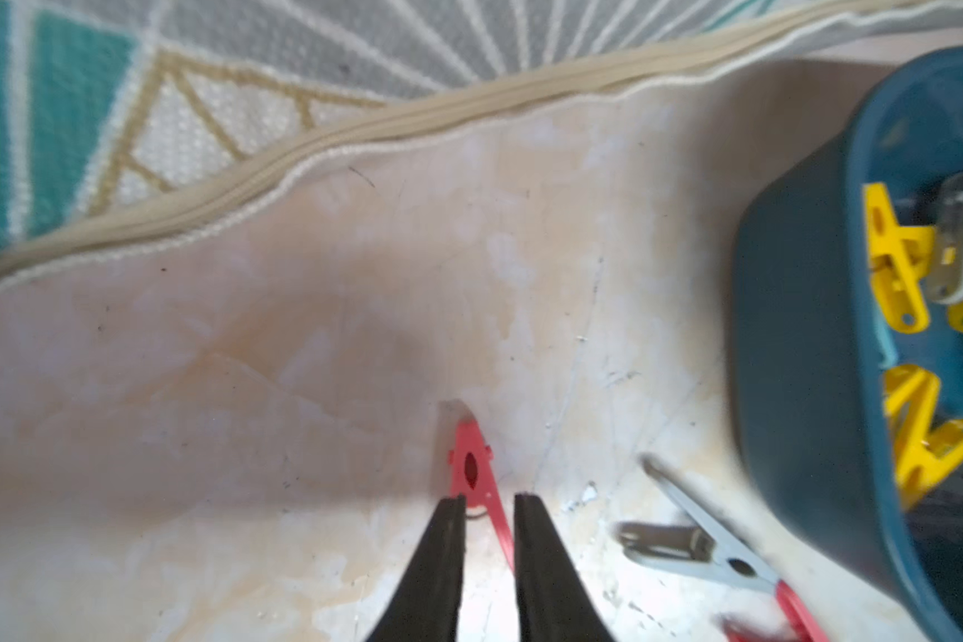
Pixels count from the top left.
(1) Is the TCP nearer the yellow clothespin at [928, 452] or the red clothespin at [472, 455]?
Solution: The red clothespin.
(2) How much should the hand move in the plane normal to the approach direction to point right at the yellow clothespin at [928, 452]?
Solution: 0.173 m right, then 0.026 m down.
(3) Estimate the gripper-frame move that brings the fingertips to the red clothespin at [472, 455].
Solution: 0.005 m left, then 0.026 m down, then 0.042 m forward.
